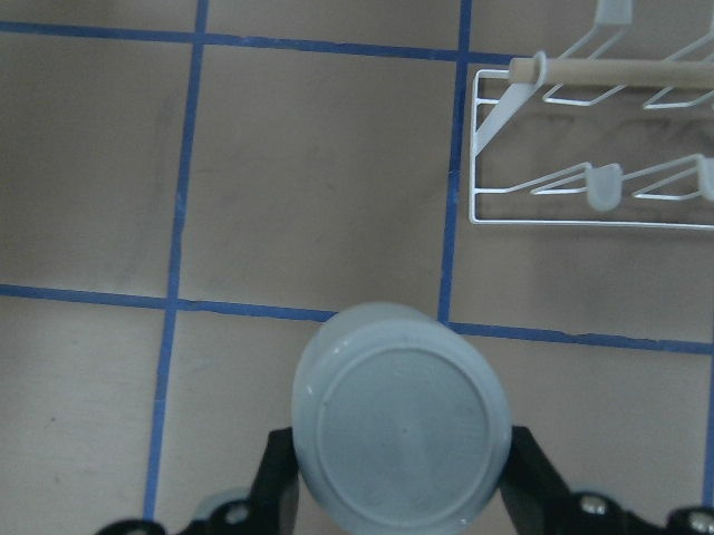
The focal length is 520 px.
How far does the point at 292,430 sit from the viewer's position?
0.14 meters

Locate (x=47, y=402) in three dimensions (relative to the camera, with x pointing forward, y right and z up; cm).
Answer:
(45.4, -27.4, -11.9)

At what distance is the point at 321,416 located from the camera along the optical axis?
13.4 centimetres

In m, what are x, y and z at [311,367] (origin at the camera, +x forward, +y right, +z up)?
(0.138, -0.013, -0.027)

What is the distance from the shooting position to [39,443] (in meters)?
0.45

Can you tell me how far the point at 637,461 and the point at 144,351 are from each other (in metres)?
0.44

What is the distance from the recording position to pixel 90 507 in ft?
1.48

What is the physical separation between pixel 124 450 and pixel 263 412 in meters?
0.13

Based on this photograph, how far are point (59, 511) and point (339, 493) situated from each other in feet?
1.43

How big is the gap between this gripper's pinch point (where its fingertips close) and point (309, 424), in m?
0.04

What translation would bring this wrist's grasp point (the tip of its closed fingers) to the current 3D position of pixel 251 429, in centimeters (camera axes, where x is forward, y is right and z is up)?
(28.9, -10.5, -8.3)

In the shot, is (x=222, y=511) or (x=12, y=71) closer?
(x=222, y=511)

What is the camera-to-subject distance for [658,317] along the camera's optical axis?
445 millimetres

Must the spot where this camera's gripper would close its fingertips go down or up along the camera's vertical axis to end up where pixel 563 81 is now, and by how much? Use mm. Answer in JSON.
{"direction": "up", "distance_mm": 159}

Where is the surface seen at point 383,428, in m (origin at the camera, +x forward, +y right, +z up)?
(0.135, 0.006, -0.042)

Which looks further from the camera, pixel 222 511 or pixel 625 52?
pixel 625 52

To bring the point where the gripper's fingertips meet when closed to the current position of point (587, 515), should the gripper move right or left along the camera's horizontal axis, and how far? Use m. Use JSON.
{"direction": "right", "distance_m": 0.034}

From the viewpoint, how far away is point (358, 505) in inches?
5.29

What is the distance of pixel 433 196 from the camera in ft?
1.48

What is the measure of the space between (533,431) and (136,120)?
1.446 ft

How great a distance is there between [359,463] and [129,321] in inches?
14.88

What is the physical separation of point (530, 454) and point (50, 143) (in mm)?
484

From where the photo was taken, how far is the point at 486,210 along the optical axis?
44.8 cm

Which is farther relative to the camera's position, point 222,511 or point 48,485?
point 48,485

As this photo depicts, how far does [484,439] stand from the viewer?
0.446 ft
